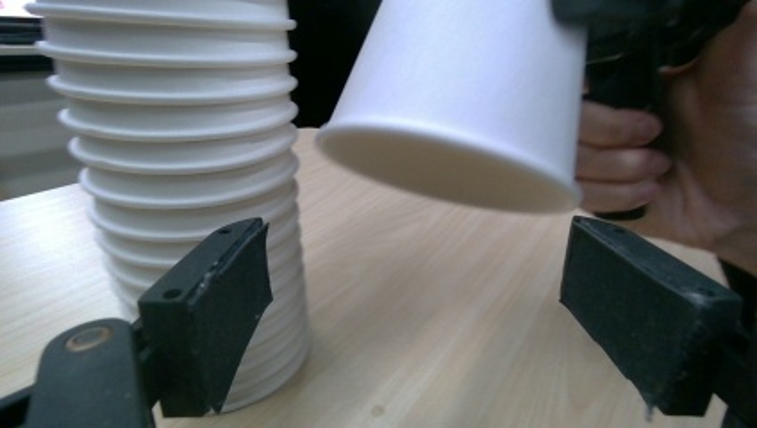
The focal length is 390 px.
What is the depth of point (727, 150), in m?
0.160
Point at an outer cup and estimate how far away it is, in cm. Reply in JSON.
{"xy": [452, 125], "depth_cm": 9.2}
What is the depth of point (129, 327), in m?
0.064
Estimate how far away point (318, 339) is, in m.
0.233
